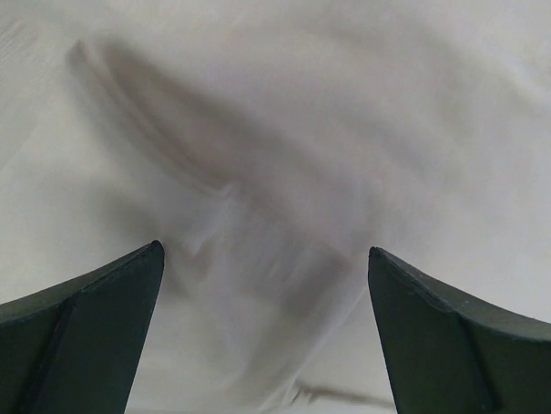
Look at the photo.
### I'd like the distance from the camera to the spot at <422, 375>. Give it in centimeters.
9.2 centimeters

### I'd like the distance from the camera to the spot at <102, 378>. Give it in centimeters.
10.0 centimeters

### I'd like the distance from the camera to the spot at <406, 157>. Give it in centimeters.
17.9 centimeters

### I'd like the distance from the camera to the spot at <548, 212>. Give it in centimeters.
21.3 centimeters

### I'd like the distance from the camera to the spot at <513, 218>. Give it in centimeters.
20.9 centimeters

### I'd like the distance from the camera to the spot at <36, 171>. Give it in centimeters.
14.5 centimeters

